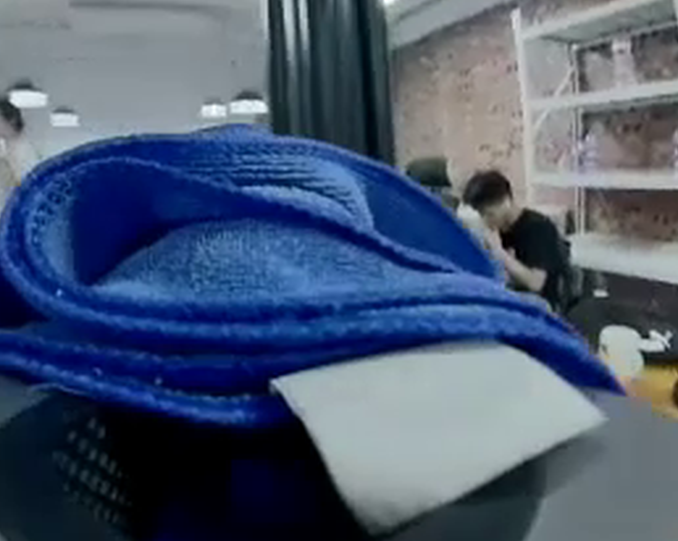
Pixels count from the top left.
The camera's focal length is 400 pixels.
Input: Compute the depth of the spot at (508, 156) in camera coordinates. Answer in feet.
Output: about 9.3 ft
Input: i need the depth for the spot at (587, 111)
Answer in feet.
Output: about 7.3 ft
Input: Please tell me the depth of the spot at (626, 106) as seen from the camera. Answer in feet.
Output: about 6.5 ft
